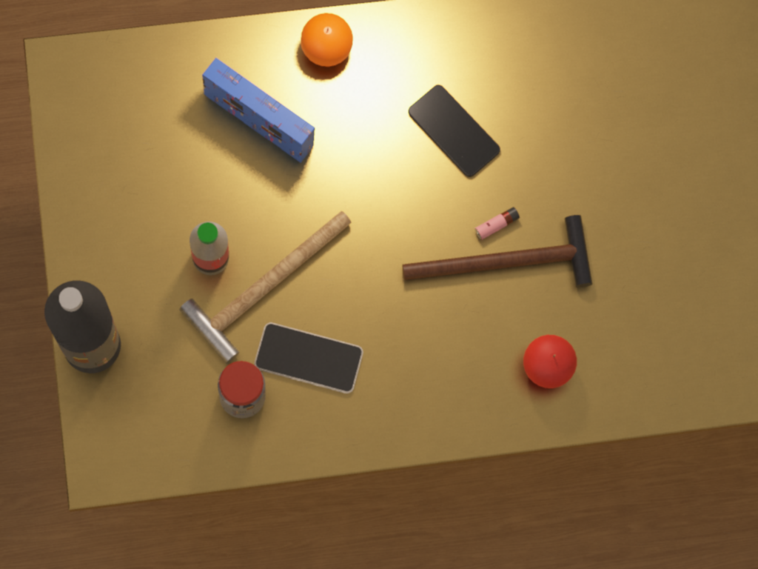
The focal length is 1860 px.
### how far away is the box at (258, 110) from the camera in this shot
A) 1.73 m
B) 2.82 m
B

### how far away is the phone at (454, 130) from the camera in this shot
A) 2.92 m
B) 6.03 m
A

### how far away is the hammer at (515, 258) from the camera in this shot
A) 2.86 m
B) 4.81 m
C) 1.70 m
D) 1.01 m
A

